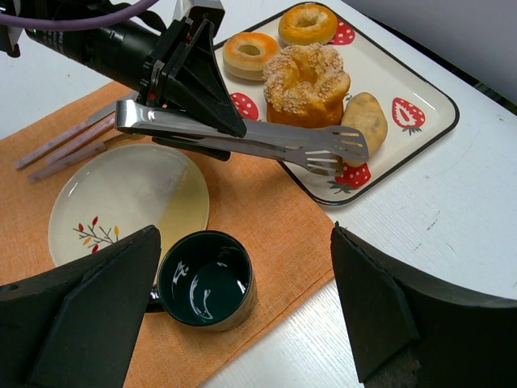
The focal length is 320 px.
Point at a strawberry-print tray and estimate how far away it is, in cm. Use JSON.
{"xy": [421, 113], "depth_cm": 45.8}
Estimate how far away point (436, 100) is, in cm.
46.4
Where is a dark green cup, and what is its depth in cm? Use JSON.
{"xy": [205, 288], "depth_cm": 35.4}
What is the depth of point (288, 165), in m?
0.435
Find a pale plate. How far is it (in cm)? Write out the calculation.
Position in the image: (137, 186)
Endpoints: (52, 209), (207, 194)
Apparent size = √((207 − 52)² + (209 − 194)²) = 156 px
Real size ≈ 20.5 cm
Depth = focal length × real size ÷ apparent size = 320 × 20.5 ÷ 156 = 42.1 cm
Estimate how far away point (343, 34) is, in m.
0.535
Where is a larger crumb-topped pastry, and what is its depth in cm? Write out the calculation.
Position in the image: (305, 77)
Endpoints: (264, 85), (349, 85)
Apparent size = 349 − 264 = 85 px
Real size ≈ 10.5 cm
Depth = focal length × real size ÷ apparent size = 320 × 10.5 ÷ 85 = 39.5 cm
